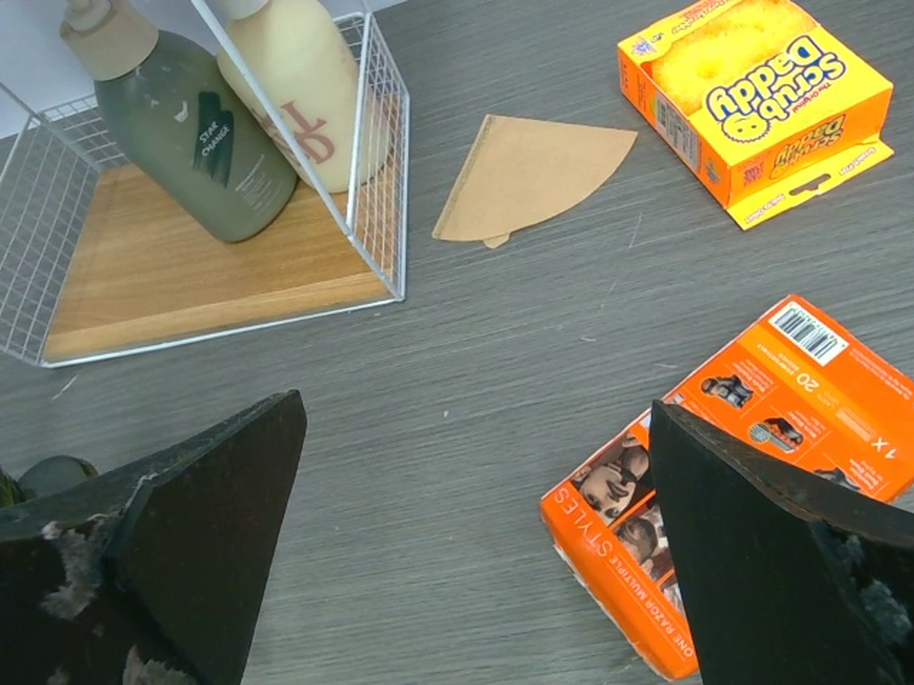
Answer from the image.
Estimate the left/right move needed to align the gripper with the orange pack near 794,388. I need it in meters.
Right by 0.155m
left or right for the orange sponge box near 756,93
Right
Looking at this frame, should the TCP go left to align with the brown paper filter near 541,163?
No
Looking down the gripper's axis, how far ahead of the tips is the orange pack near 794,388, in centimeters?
9.4cm
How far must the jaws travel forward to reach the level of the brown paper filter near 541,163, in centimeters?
29.6cm
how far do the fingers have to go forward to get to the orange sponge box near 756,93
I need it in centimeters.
26.5cm
